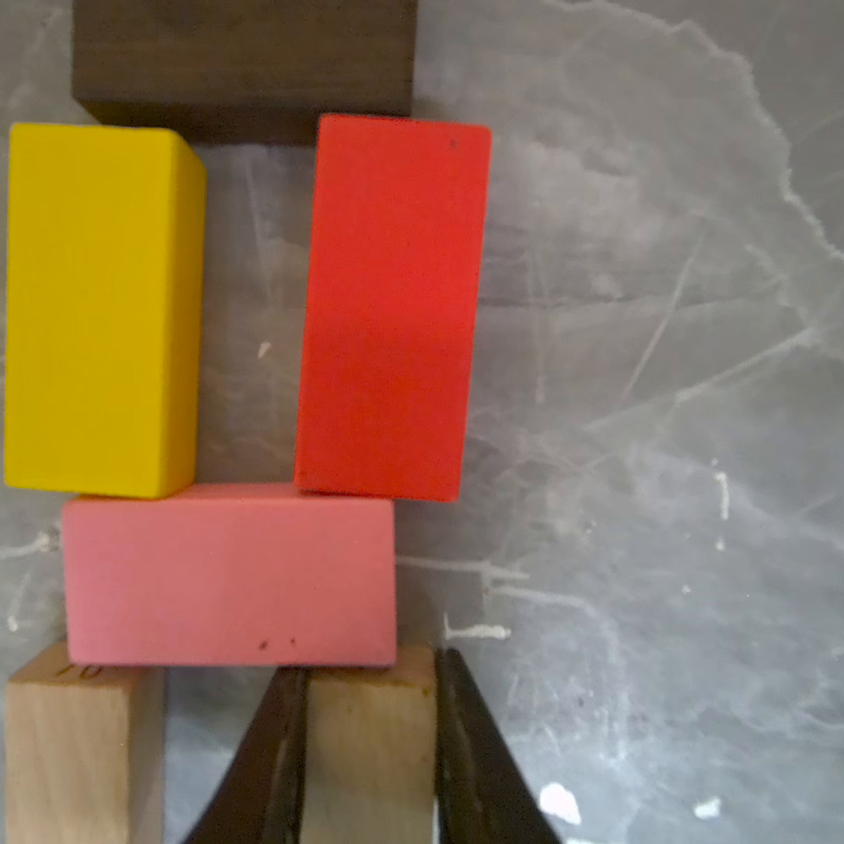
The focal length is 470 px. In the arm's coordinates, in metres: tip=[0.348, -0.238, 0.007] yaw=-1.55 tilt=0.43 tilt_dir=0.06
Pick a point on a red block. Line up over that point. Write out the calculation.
Red block: at (403, 174)
Where the gripper would land: (363, 675)
Offset right in the picture ≈ 0.007 m
Offset up in the picture ≈ 0.088 m
Picture right, in the arm's axes = (cos(yaw), sin(yaw)) = (cos(-1.55), sin(-1.55)) = (0.021, -1.000)
Picture up, in the arm's axes = (-sin(yaw), cos(yaw)) = (1.000, 0.021)
Move = offset right · picture right + offset up · picture up = 0.007 · (0.021, -1.000) + 0.088 · (1.000, 0.021) = (0.088, -0.005) m
Target = tip + move = (0.348, -0.238) + (0.088, -0.005) = (0.436, -0.243) m
Length of the move = √(0.088² + (-0.005)²) = 0.088 m
Lined up before the move (within 0.02 m)? 0.088 ≥ 0.02, so no
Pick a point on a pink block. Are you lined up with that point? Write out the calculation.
Pink block: at (229, 572)
Where the gripper would land: (363, 675)
Offset right in the picture ≈ -0.025 m
Offset up in the picture ≈ 0.023 m
Picture right, in the arm's axes = (cos(yaw), sin(yaw)) = (cos(-1.55), sin(-1.55)) = (0.021, -1.000)
Picture up, in the arm's axes = (-sin(yaw), cos(yaw)) = (1.000, 0.021)
Move = offset right · picture right + offset up · picture up = -0.025 · (0.021, -1.000) + 0.023 · (1.000, 0.021) = (0.022, 0.025) m
Target = tip + move = (0.348, -0.238) + (0.022, 0.025) = (0.370, -0.213) m
Length of the move = √(0.022² + 0.025²) = 0.033 m
Lined up (within 0.02 m)? 0.033 ≥ 0.02, so no
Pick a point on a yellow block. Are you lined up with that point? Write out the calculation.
Yellow block: at (103, 186)
Where the gripper would land: (363, 675)
Offset right in the picture ≈ -0.045 m
Offset up in the picture ≈ 0.087 m
Picture right, in the arm's axes = (cos(yaw), sin(yaw)) = (cos(-1.55), sin(-1.55)) = (0.021, -1.000)
Picture up, in the arm's axes = (-sin(yaw), cos(yaw)) = (1.000, 0.021)
Move = offset right · picture right + offset up · picture up = -0.045 · (0.021, -1.000) + 0.087 · (1.000, 0.021) = (0.086, 0.047) m
Target = tip + move = (0.348, -0.238) + (0.086, 0.047) = (0.434, -0.191) m
Length of the move = √(0.086² + 0.047²) = 0.098 m
Lined up (within 0.02 m)? 0.098 ≥ 0.02, so no
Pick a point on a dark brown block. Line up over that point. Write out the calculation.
Dark brown block: at (229, 72)
Where the gripper would land: (363, 675)
Offset right in the picture ≈ -0.023 m
Offset up in the picture ≈ 0.104 m
Picture right, in the arm's axes = (cos(yaw), sin(yaw)) = (cos(-1.55), sin(-1.55)) = (0.021, -1.000)
Picture up, in the arm's axes = (-sin(yaw), cos(yaw)) = (1.000, 0.021)
Move = offset right · picture right + offset up · picture up = -0.023 · (0.021, -1.000) + 0.104 · (1.000, 0.021) = (0.104, 0.025) m
Target = tip + move = (0.348, -0.238) + (0.104, 0.025) = (0.452, -0.213) m
Length of the move = √(0.104² + 0.025²) = 0.107 m
Lined up before the move (within 0.02 m)? 0.107 ≥ 0.02, so no
